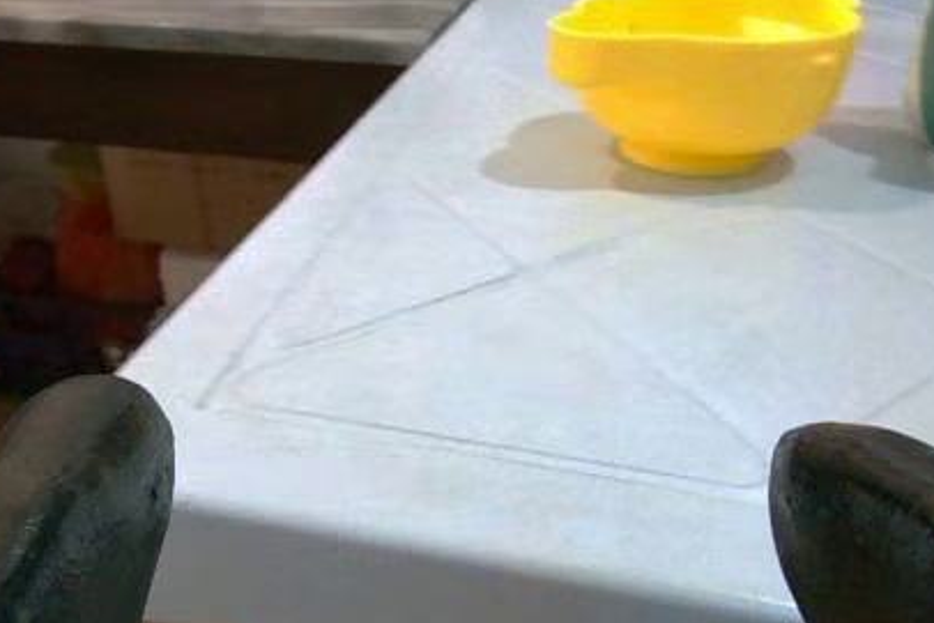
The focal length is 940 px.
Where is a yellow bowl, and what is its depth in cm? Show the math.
Pixel: (705, 74)
Edge pixels: (564, 80), (843, 80)
Size in pixels = 843 - 564 = 279 px
Physical size ~ 9.8 cm
Depth = focal length * physical size / size in pixels = 940 * 9.8 / 279 = 33.0 cm
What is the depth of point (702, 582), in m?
0.183
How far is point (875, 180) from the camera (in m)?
0.359
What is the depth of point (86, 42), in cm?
60.4
